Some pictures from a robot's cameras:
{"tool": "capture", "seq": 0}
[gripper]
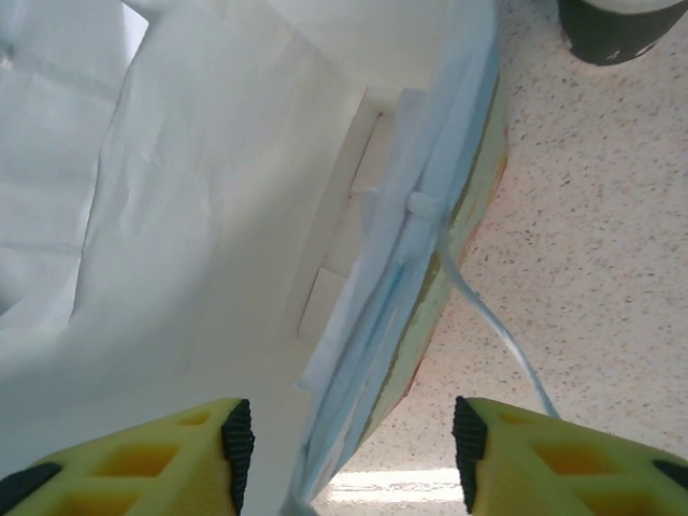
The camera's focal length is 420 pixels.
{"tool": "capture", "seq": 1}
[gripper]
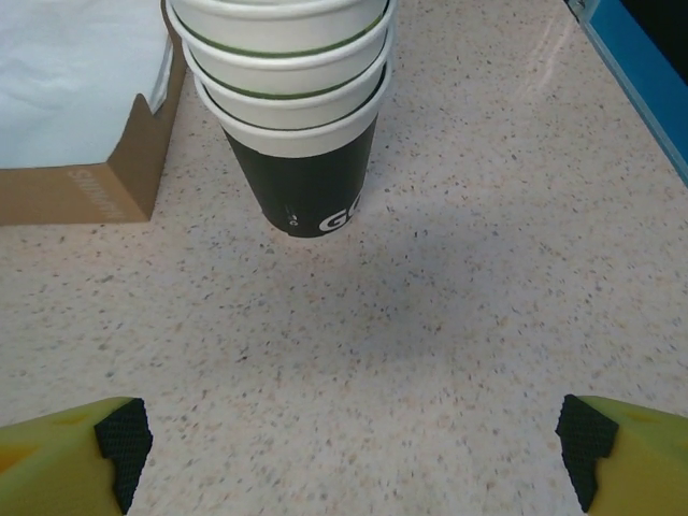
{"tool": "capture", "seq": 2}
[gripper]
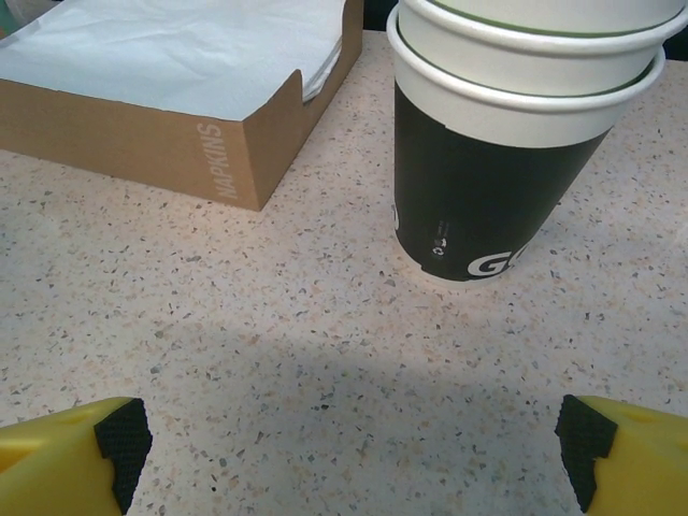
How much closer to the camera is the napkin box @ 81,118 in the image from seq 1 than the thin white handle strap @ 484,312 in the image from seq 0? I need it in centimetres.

5.8

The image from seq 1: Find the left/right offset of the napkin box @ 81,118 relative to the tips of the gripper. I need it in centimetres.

left: 16.9

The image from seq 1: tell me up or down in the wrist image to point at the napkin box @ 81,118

up

